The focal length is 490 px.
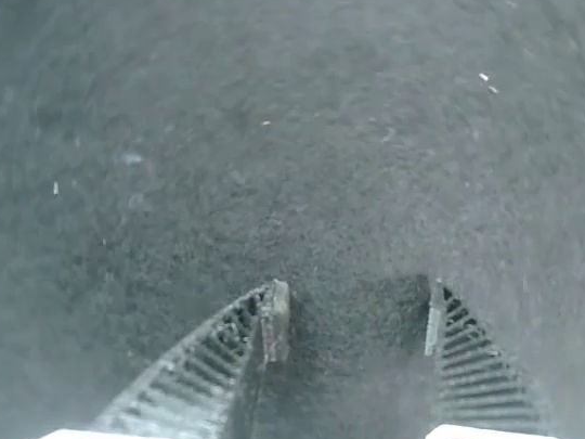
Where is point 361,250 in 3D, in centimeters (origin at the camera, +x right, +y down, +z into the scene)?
(1.8, 0.8, 12.8)

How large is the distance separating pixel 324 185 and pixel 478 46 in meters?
0.054

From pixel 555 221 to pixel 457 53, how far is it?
51mm

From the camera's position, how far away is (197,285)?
0.429 feet

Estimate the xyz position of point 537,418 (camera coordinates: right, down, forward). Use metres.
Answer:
(0.042, 0.034, 0.082)

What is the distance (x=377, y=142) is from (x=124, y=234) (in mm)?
71

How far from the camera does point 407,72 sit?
0.418ft

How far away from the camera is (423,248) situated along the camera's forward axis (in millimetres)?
128

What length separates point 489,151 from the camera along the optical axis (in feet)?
0.416

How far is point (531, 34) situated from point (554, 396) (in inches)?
3.73

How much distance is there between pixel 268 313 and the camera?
0.369ft

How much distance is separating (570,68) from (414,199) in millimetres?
53

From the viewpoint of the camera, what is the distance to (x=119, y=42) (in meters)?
0.131

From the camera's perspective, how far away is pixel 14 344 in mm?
133

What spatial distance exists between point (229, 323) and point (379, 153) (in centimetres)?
5.8

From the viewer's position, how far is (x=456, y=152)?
127 millimetres

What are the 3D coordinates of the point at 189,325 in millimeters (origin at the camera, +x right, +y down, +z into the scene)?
(-27, 28, 131)

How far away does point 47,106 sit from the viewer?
0.434 ft
